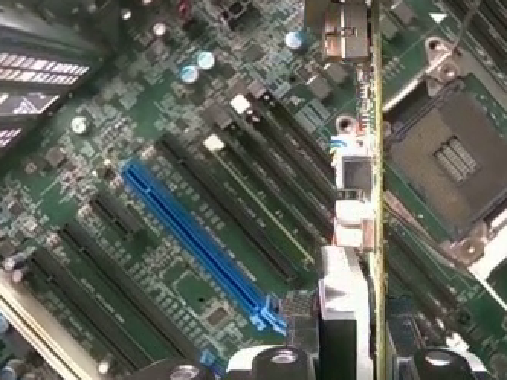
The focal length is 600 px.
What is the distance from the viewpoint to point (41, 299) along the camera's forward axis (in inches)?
11.84

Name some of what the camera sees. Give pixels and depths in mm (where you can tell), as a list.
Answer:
- gpu (355, 201)
- CPU socket (463, 159): 276 mm
- motherboard (195, 139): 285 mm

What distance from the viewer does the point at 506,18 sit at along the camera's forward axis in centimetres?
26.5

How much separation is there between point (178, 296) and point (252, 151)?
3.10 inches

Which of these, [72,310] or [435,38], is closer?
[435,38]

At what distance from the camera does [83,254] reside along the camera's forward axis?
0.945 feet

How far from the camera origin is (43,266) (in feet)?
0.957

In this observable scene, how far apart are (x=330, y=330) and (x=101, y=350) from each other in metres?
0.195

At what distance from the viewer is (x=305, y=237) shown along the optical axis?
284 millimetres

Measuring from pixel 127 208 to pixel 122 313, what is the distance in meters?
0.051

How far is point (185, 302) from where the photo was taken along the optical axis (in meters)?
0.297

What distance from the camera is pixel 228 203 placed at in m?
0.280

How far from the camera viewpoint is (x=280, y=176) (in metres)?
0.280

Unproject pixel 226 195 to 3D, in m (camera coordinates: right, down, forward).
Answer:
(-0.012, 0.002, 0.283)

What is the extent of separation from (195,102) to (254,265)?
0.266 ft

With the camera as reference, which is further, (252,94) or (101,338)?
(101,338)

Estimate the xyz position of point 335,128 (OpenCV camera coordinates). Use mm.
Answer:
(39, -29, 281)
